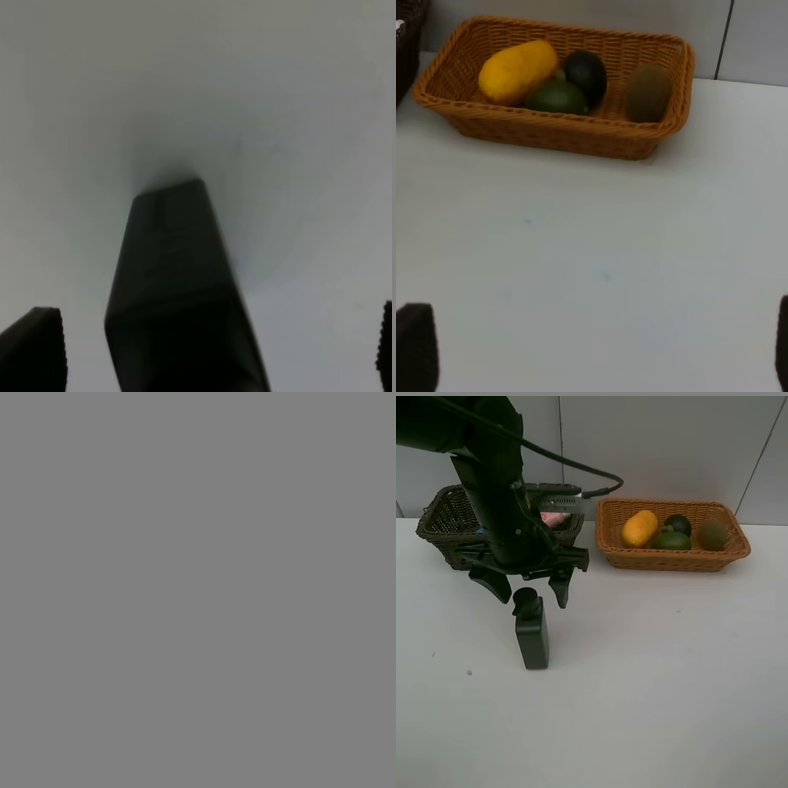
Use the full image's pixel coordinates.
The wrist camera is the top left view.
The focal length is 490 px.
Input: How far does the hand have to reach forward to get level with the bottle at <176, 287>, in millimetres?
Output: 8
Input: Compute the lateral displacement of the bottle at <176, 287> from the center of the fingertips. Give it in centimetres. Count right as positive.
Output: -1.2
